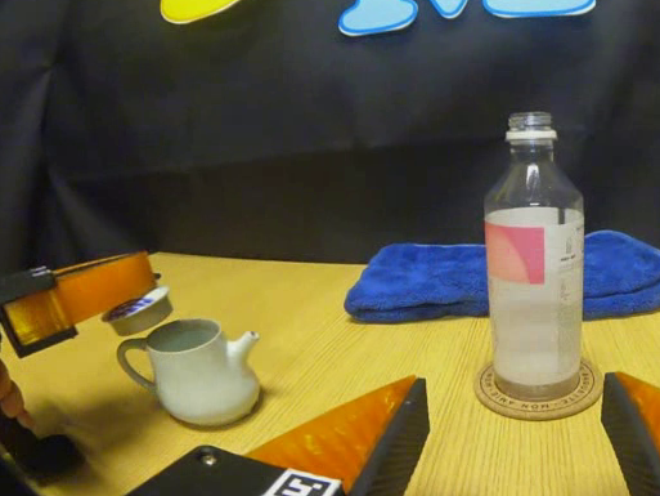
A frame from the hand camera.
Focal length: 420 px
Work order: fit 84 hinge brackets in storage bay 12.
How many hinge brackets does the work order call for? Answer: 84 hinge brackets
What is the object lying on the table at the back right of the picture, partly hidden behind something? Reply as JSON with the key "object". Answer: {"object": "folded blue towel"}
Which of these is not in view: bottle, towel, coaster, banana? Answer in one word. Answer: Banana
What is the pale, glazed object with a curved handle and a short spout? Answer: It is a small teapot or pitcher without a lid.
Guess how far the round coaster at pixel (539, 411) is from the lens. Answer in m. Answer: I'd say 0.217 m.
